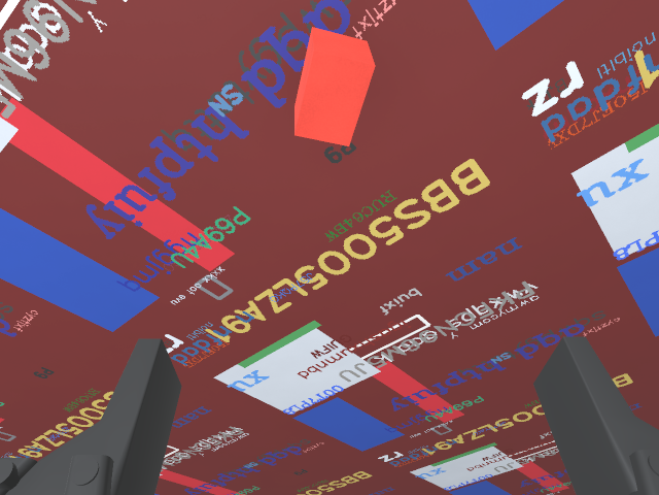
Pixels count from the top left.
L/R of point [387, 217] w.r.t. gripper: Right.
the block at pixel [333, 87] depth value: 17.9 centimetres.
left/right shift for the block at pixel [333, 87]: 0.5 centimetres left.
